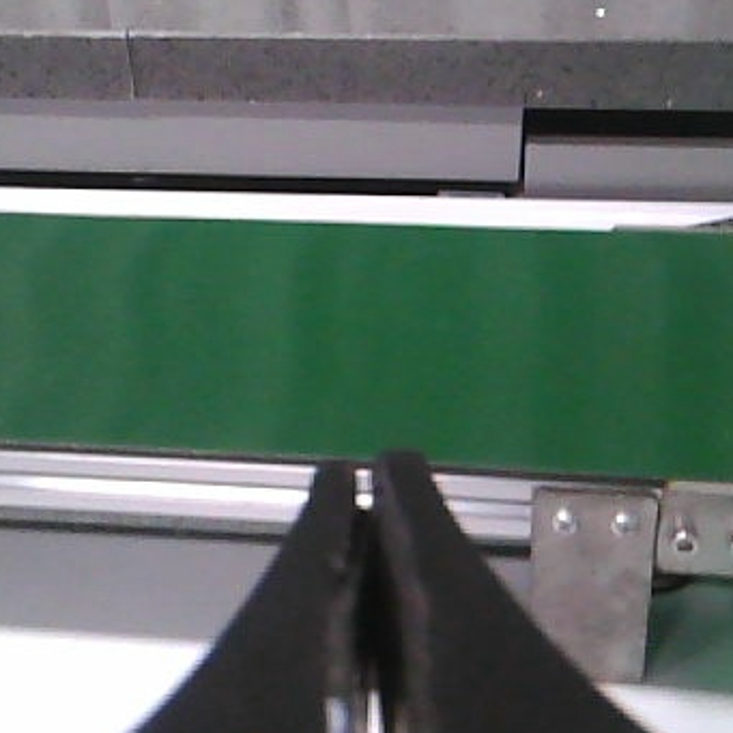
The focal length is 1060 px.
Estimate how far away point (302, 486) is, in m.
0.300
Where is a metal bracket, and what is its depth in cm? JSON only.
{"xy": [590, 534], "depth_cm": 29.1}
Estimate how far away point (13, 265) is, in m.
0.404
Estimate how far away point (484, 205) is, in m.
0.607
